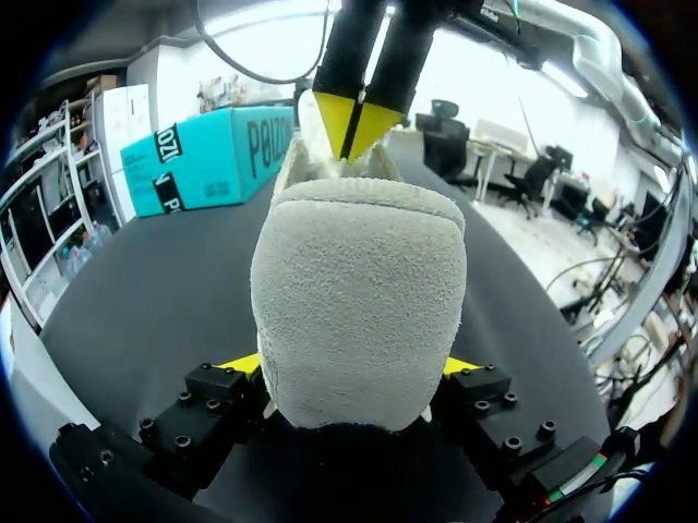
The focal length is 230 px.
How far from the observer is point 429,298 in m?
0.057

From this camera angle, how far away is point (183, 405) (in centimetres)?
5.1

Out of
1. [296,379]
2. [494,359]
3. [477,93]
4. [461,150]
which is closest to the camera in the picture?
[296,379]

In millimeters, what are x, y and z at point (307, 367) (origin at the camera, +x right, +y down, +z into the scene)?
(-13, 29, 61)

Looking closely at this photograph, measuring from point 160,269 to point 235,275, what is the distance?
110mm

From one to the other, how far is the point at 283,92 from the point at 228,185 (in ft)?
8.577

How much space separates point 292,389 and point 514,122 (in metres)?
4.159

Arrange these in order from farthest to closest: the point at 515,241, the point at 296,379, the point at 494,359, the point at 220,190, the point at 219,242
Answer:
the point at 515,241 > the point at 220,190 > the point at 219,242 > the point at 494,359 > the point at 296,379

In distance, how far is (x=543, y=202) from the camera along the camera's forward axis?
8.934 ft

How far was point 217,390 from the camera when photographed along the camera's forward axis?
60 millimetres

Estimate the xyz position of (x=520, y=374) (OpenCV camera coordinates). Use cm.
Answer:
(12.3, 7.7, 12.0)

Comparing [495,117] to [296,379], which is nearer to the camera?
[296,379]

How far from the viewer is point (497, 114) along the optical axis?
2.337 m

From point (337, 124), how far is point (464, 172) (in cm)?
226.5

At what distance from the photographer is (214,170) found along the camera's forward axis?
29.0cm

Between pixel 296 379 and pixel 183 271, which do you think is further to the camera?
pixel 183 271

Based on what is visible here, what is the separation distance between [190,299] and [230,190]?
0.214 metres

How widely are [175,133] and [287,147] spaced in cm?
33.8

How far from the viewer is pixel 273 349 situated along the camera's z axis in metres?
0.061

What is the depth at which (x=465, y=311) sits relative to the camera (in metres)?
0.171

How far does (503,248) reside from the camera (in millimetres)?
253

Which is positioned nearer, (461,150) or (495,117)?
(461,150)

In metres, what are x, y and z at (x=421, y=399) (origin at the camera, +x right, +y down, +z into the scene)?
(0.023, 0.044, 0.065)
